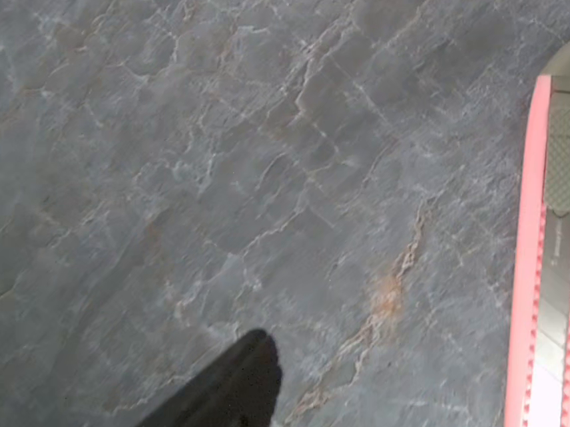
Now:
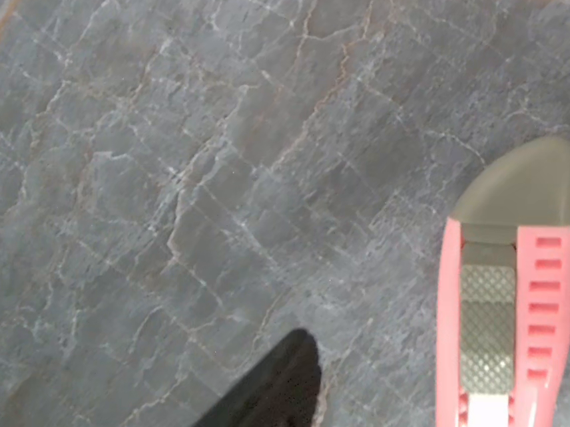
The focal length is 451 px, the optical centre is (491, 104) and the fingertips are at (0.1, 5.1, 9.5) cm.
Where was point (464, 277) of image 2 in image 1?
[551, 116]
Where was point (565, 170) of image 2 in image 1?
out of view
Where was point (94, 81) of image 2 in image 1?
out of view
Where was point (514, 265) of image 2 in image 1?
out of view
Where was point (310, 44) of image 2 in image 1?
out of view
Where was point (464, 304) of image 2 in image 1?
[550, 137]
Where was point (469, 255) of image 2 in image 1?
[557, 100]
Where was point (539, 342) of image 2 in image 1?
out of view
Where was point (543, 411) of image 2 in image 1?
out of view
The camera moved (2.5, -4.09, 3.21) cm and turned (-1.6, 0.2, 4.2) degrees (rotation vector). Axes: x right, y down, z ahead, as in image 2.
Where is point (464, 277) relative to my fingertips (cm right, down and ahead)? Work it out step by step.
Match in image 1: (551, 116)
Lens distortion: small
Without the rotation = (551, 116) rotated by (1.6, -0.2, -4.2) degrees = (550, 99)
Disparity in y = 99 − 277 = -178 px
Pixels from centre = 99 − 104 = -5 px
Depth = (focal length × move down − pixels from centre × move ahead) ÷ disparity = (451 × (-4.09) − (-5) × 3.21) ÷ (-178) = (-1844.59 − (-16.05)) ÷ (-178) = -1828.54 ÷ (-178) = 10.3 cm
Right of the camera ≈ -0.6 cm
Down from the camera ≈ 3.7 cm
From the fingertips = (right, down, depth) − fingertips = (-0.6, 3.7, 10.3) − (0.1, 5.1, 9.5) = (-0.7, -1.4, 0.8) cm
Between the fingers? maybe
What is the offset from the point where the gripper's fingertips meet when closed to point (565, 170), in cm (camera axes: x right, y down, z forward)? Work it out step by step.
Match in image 1: out of view, so can't triangulate
Depth ≈ 11.5 cm
Right of the camera = (x − centre x) × depth ÷ focal length = (565 − 491) × 11.5 ÷ 451 = 1.9 cm
Down from the camera = (y − centre y) × depth ÷ focal length = (170 − 104) × 11.5 ÷ 451 = 1.7 cm
From the fingertips = (right, down, depth) − fingertips = (1.9, 1.7, 11.5) − (0.1, 5.1, 9.5) = (1.8, -3.4, 2.0) cm
Between the fingers? no
